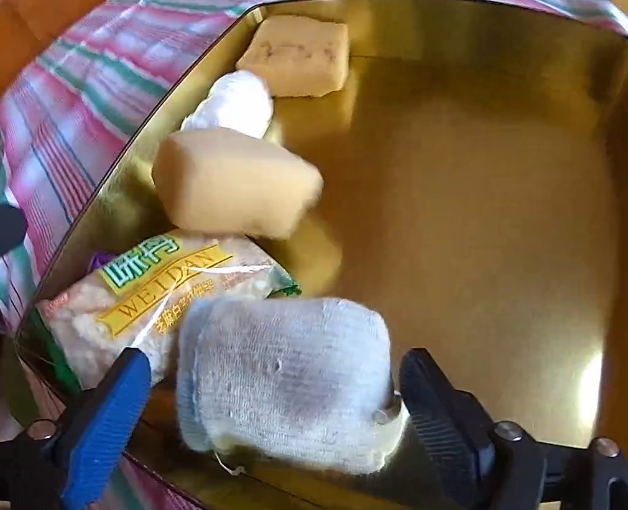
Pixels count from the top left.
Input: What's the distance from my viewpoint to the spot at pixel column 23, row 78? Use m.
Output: About 0.469 m
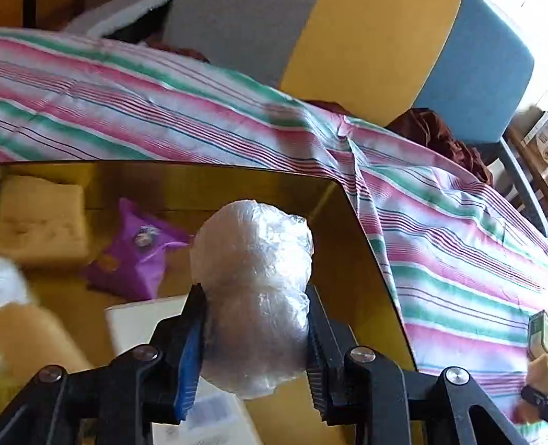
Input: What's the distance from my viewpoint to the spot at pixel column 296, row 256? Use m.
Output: About 0.114 m
